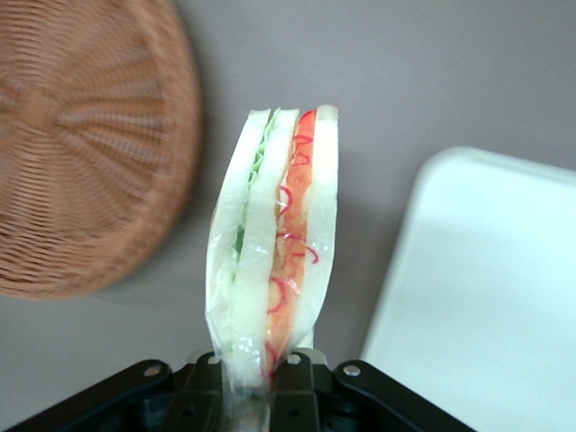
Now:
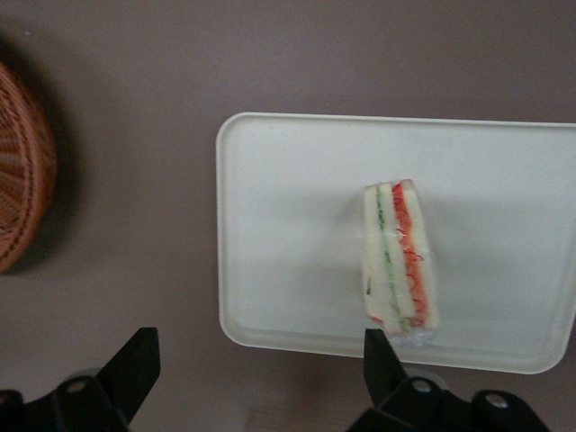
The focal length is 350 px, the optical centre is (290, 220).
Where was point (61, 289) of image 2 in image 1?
[140, 319]
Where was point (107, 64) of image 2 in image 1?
[296, 47]
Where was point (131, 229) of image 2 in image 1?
hidden
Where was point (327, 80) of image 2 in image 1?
out of view
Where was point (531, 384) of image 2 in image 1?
out of view
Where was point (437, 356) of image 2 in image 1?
out of view
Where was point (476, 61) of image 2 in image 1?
out of view
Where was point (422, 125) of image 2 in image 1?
out of view
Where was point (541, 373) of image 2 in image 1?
out of view
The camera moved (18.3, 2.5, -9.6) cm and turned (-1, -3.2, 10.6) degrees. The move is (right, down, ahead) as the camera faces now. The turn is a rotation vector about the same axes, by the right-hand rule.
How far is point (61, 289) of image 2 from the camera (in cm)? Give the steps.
Same point in image 1: (140, 319)
Lens distortion: small
With the camera's turn undone = (140, 319) rotated by (1, 3.2, -10.6) degrees = (183, 334)
Shift in x = 183 - 61 = 122 px
Pixels from centre = 183 - 290 = -107 px
Depth = (focal length · move right - pixels from centre · move ahead) / shift = (350 · 18.3 - (-107) · (-9.6)) / 122 = (6405 - 1027.2) / 122 = 5377.8 / 122 = 44.1 cm
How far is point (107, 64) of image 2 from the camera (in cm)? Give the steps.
Same point in image 1: (296, 47)
Lens distortion: small
With the camera's turn undone = (296, 47) rotated by (1, 3.2, -10.6) degrees = (283, 39)
Shift in x = 283 - 107 = 176 px
Pixels from centre = 283 - 290 = -7 px
Depth = (focal length · move right - pixels from centre · move ahead) / shift = (350 · 18.3 - (-7) · (-9.6)) / 176 = (6405 - 67.2) / 176 = 6337.8 / 176 = 36.0 cm
